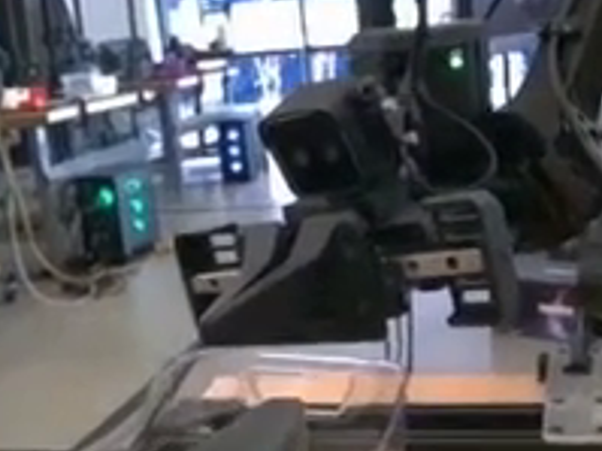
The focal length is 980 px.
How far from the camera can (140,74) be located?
548.9 centimetres

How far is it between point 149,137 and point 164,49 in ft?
1.65

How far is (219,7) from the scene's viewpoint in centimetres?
552.6

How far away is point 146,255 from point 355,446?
4419mm

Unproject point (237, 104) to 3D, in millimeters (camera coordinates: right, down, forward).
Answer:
(-334, -661, 5479)

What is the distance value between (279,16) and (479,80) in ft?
16.66

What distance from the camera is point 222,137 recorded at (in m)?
5.45

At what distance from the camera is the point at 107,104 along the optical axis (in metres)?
5.14

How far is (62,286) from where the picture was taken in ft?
15.52

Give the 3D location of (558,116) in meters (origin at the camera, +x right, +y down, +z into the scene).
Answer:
(0.144, -0.061, 0.539)

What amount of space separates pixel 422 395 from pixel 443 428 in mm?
79

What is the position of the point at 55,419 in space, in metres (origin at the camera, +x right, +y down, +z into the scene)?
(-0.767, 0.616, 3.174)

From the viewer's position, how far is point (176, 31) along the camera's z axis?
5550 millimetres

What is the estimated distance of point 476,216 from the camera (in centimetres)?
40.3

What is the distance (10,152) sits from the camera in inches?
189.78

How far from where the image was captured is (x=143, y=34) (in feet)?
18.38

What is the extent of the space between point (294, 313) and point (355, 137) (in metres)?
0.09
